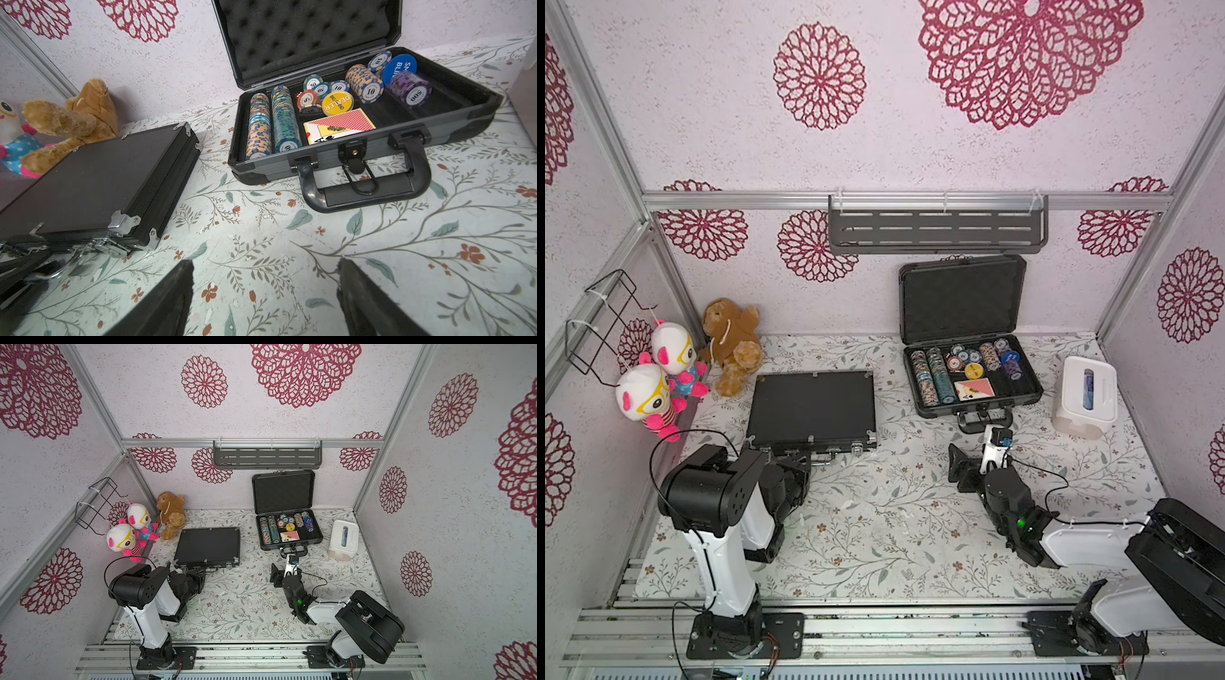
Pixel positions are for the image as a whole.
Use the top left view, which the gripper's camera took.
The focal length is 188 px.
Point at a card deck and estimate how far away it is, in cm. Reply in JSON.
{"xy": [338, 125], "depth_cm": 28.0}
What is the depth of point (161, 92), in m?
0.578
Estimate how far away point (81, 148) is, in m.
0.417
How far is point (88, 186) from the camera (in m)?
0.292
